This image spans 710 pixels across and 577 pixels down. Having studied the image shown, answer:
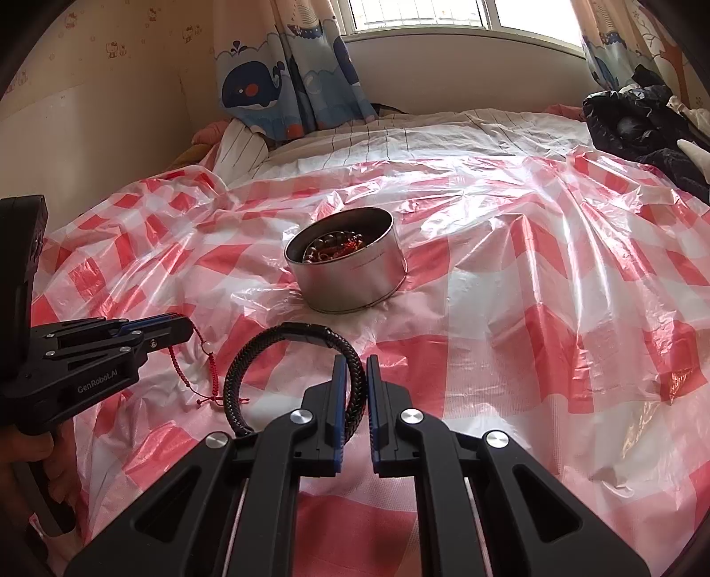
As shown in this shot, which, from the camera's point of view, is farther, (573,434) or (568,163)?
(568,163)

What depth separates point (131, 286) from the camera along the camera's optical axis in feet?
0.913

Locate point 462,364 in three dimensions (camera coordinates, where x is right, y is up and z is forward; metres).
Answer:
(0.061, -0.038, 0.146)

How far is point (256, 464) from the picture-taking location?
0.056 meters

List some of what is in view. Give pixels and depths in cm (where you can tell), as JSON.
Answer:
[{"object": "sheet", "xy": [532, 310], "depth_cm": 13.0}, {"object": "round metal tin", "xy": [350, 277], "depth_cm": 19.9}, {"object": "black braided leather bracelet", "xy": [275, 350]}, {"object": "red cord bracelet", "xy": [211, 359]}]

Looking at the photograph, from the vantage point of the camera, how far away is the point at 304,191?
1.536 feet

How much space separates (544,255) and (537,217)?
7.0cm

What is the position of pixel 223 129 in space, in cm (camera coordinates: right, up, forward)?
(-44.5, 56.1, 70.4)

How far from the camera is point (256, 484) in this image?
4.9 cm

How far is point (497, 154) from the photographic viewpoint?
1.677ft

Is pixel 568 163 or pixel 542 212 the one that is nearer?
pixel 542 212

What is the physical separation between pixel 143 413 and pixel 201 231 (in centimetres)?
31.2

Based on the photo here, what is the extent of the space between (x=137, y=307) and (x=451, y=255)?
33.6 cm

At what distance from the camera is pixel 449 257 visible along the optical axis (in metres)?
0.217

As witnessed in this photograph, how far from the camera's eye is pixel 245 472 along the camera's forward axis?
0.203ft

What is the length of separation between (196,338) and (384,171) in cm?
40.3

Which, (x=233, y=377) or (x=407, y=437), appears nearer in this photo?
(x=407, y=437)

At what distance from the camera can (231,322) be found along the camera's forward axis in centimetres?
21.2
